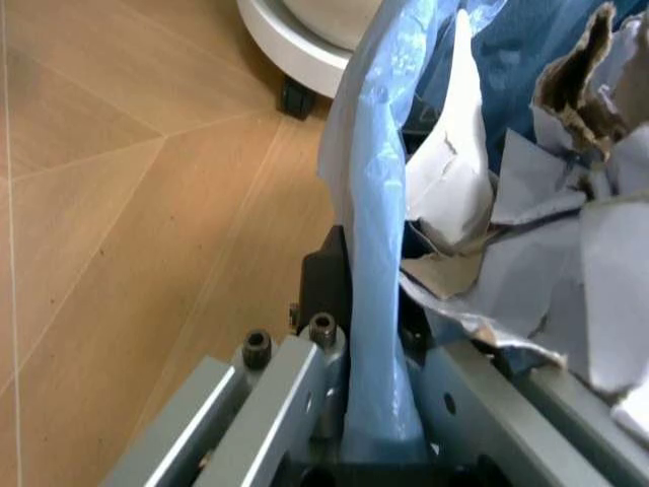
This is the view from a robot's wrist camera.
* **estimated depth of the spot at pixel (94, 48):** 523 millimeters
* **estimated depth of the spot at pixel (259, 185):** 483 millimeters
* **estimated depth of the spot at pixel (51, 57):** 506 millimeters
